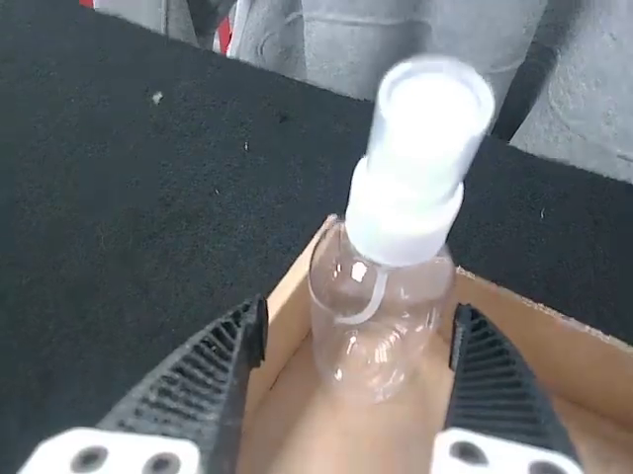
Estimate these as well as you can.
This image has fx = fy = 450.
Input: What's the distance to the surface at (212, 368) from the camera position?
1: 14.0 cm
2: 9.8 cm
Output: 2: 9.8 cm
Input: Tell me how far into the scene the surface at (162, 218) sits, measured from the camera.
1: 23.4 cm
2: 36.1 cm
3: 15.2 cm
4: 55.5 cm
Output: 1: 23.4 cm
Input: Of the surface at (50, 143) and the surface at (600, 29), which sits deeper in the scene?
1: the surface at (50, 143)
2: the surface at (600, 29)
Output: 2: the surface at (600, 29)
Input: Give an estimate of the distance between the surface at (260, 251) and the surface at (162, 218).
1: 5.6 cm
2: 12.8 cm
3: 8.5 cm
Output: 1: 5.6 cm
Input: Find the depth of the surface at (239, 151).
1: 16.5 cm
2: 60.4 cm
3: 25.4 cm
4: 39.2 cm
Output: 3: 25.4 cm
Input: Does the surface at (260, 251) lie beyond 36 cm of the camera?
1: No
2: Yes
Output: 1: No
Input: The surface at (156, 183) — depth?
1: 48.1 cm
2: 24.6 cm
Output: 2: 24.6 cm
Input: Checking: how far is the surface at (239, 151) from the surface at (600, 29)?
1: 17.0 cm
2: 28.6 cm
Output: 2: 28.6 cm
